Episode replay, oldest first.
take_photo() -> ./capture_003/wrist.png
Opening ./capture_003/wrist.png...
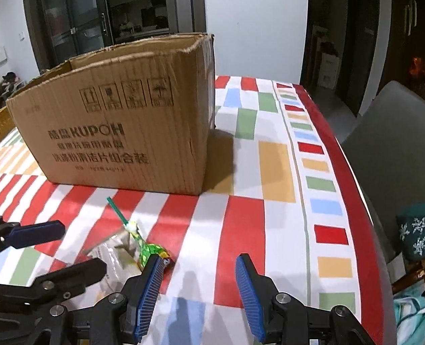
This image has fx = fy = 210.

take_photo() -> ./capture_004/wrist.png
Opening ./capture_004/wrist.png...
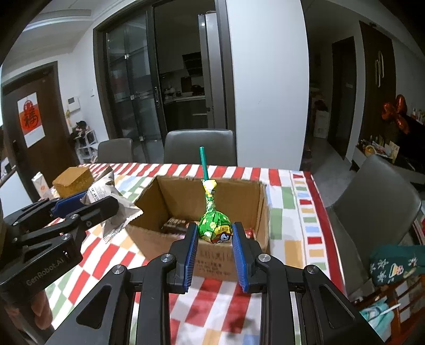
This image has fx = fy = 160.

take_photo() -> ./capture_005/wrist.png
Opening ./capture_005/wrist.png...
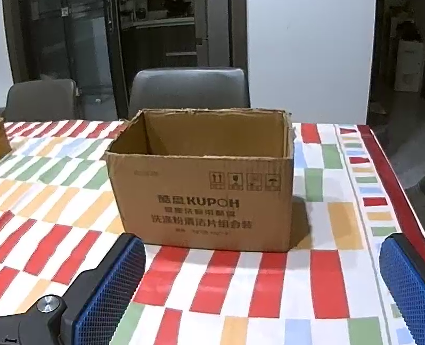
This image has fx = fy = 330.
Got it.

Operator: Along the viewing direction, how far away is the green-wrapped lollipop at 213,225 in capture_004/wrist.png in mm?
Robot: 109
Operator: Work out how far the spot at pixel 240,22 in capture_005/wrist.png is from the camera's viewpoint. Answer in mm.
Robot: 1397
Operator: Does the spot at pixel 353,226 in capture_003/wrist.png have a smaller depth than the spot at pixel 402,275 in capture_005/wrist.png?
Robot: no
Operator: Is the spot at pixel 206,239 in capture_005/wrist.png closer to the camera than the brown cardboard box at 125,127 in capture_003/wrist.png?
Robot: no
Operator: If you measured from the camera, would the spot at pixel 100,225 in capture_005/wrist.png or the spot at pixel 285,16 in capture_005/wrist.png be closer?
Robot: spot at pixel 100,225 in capture_005/wrist.png
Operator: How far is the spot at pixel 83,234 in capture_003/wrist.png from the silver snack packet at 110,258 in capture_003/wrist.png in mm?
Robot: 74
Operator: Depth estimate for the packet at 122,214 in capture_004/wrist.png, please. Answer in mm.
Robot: 135
